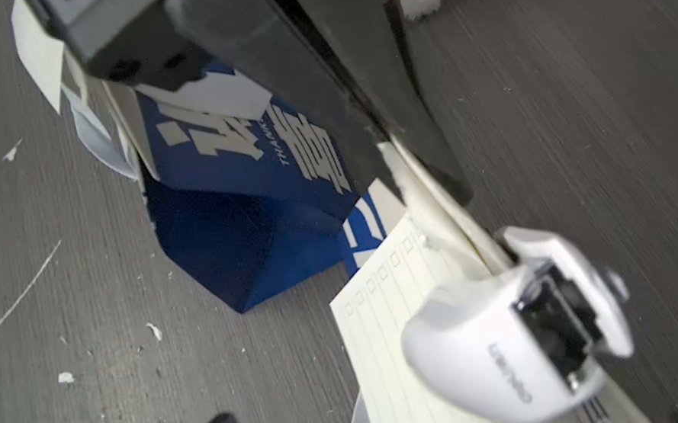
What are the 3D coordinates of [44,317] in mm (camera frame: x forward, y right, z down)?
(440, -200, 66)

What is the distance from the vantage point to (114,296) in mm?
433

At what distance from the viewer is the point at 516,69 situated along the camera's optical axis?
0.417 m

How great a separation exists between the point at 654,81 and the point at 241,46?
15.44 inches

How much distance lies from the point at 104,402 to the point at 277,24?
35.0cm

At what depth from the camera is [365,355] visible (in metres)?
0.199

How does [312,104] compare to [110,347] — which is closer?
[312,104]

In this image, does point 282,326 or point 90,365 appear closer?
point 282,326

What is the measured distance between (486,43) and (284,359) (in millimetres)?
289

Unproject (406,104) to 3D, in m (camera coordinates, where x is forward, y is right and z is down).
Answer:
(0.124, 0.017, -0.025)

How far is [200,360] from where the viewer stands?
0.399 m

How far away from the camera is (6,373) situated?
1.416 feet

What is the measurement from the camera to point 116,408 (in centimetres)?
40.2

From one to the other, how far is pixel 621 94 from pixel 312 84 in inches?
14.24

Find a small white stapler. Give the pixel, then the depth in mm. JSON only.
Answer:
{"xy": [521, 333], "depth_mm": 84}

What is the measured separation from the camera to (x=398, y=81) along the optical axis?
123 millimetres

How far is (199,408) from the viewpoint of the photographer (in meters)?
0.388

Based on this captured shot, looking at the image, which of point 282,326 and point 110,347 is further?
point 110,347
